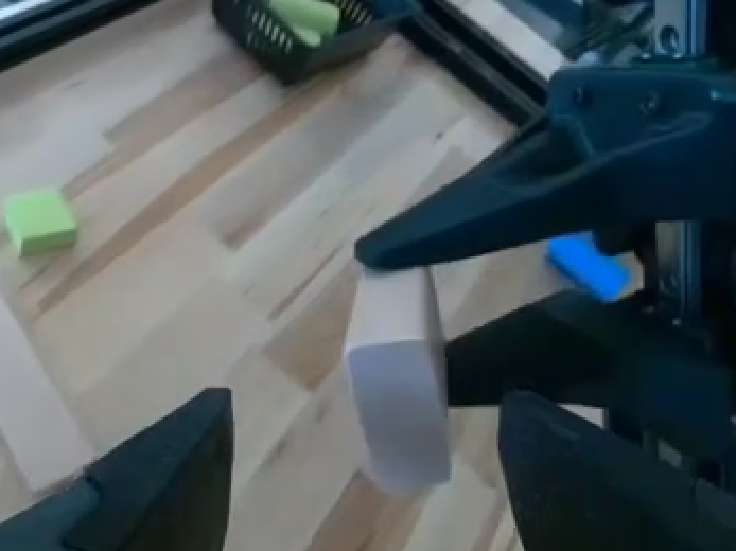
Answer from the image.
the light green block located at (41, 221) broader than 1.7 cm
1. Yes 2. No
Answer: 1.
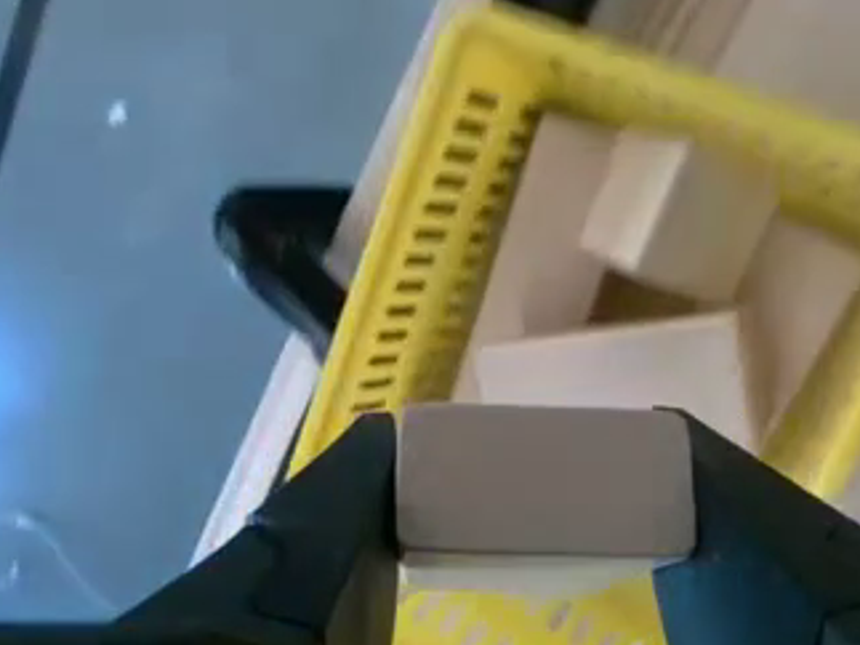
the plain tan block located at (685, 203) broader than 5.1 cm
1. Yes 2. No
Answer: 2.
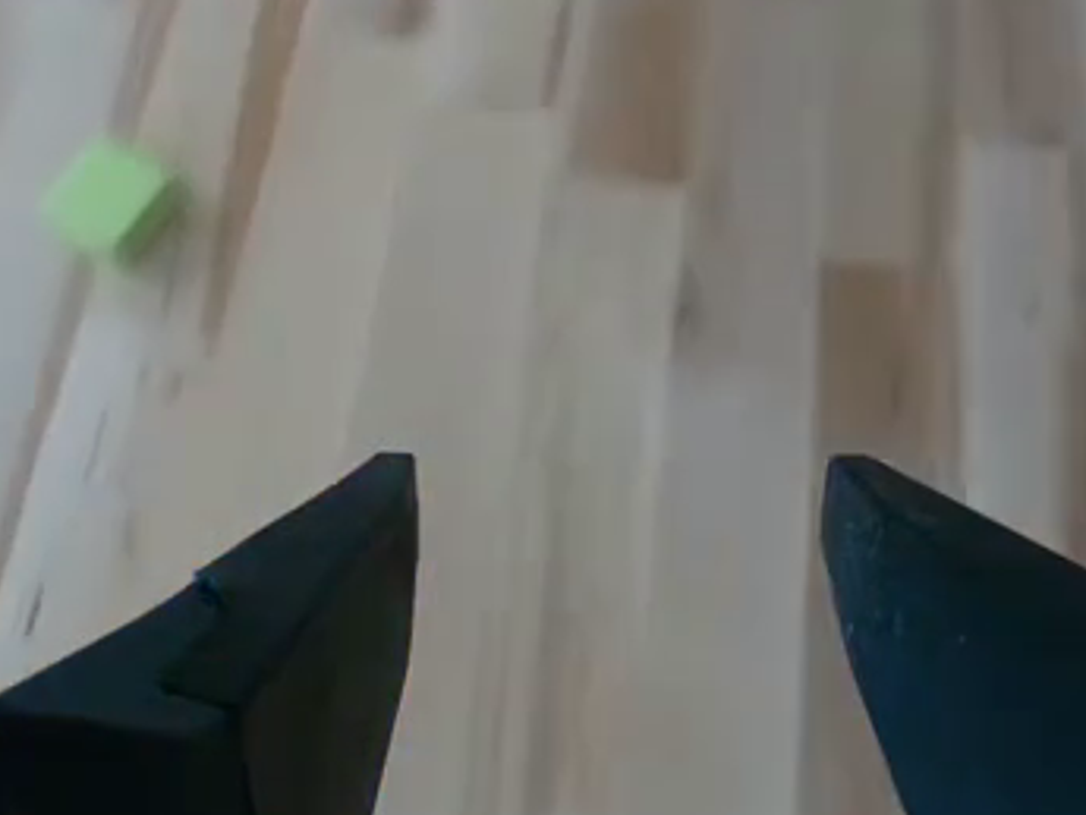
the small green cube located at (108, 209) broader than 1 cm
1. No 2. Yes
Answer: 2.
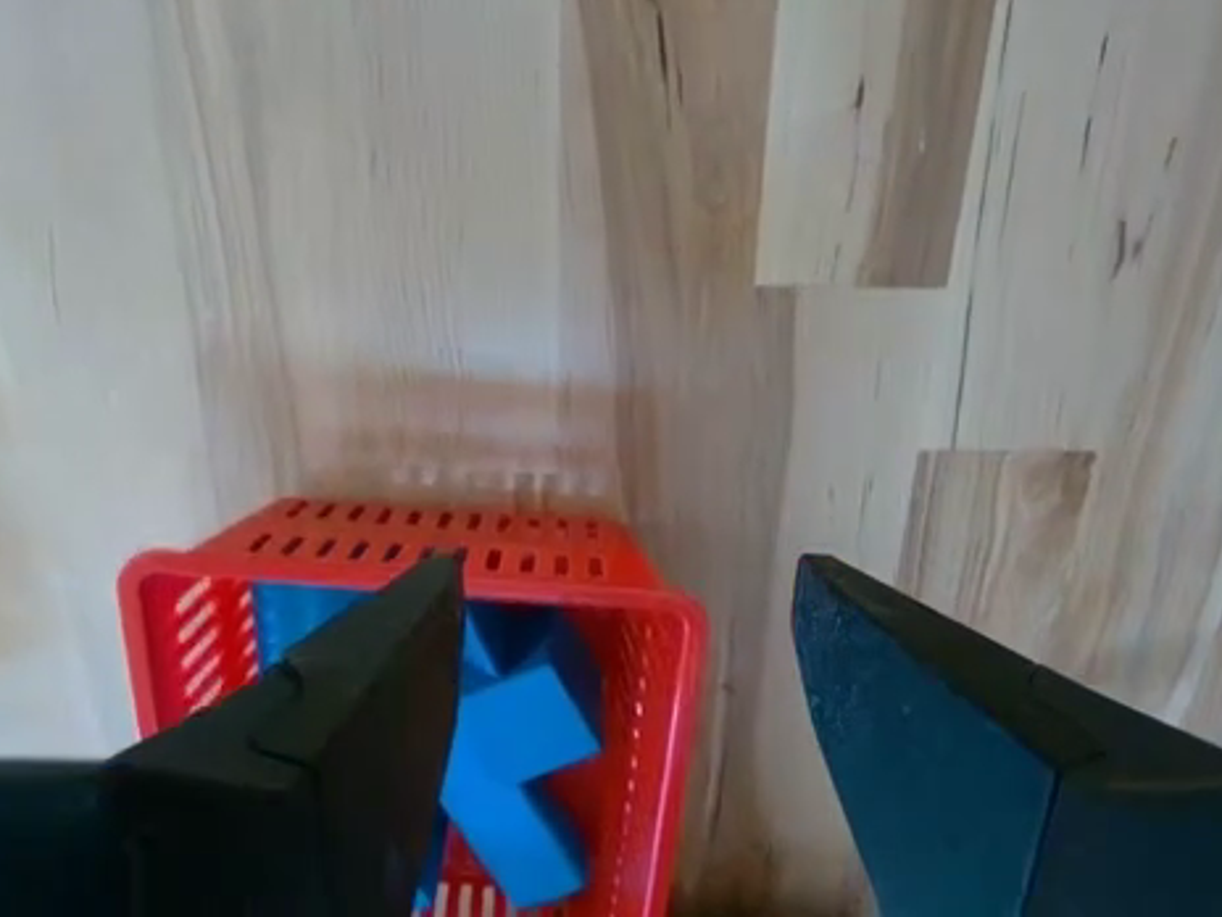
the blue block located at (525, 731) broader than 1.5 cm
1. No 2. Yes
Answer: 2.
